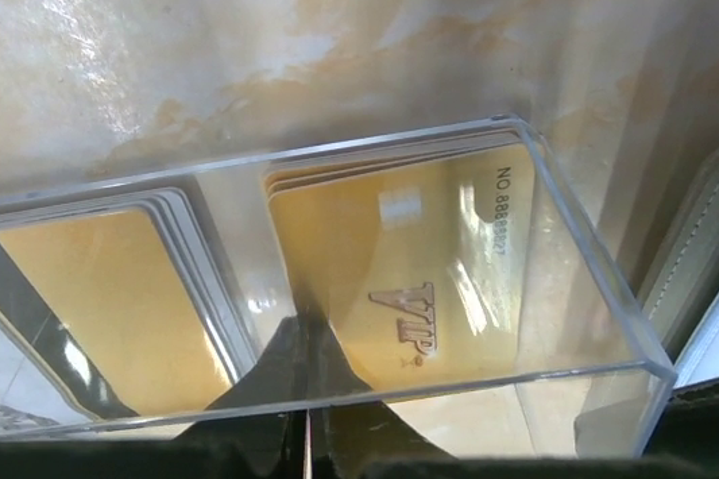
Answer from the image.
- I'm wondering whether the yellow credit card located at [404, 238] is less wide than 0.02 m.
- no
- What depth does the camera see the yellow credit card located at [404, 238] at in metres?
- about 0.132 m
